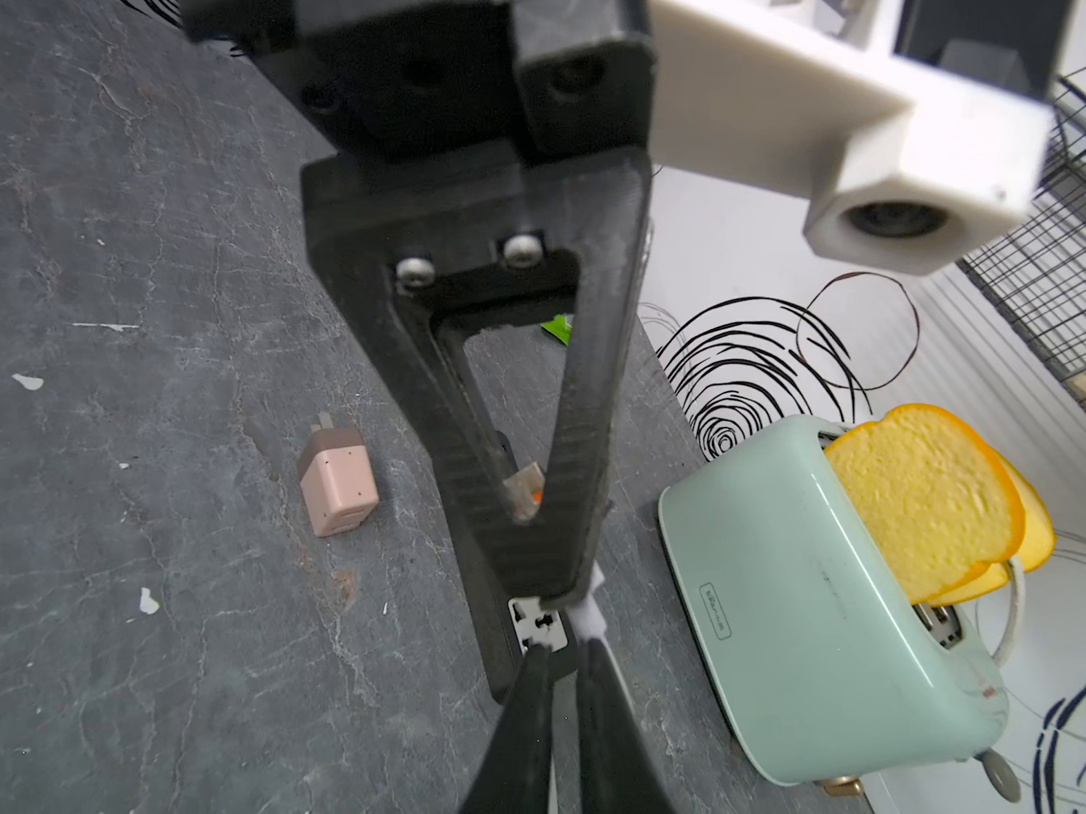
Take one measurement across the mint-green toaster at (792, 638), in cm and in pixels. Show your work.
Real size ≈ 15.2 cm
Edge pixels: (714, 686), (894, 577)
Apparent size = √((894 - 714)² + (686 - 577)²) = 210 px
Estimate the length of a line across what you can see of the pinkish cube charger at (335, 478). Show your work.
Real size ≈ 4.0 cm
Edge pixels: (301, 487), (371, 469)
Apparent size = √((371 - 301)² + (487 - 469)²) = 72 px
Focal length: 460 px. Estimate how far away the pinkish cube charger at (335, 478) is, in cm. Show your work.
Distance = focal length × real size / apparent size = 460 × 4.0 / 72 = 25.6 cm
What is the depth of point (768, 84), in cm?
8.5
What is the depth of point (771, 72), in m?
0.08
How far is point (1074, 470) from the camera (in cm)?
37.4
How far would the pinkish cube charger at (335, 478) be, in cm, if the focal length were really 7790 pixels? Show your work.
Distance = focal length × real size / apparent size = 7790 × 4.0 / 72 = 432.8 cm
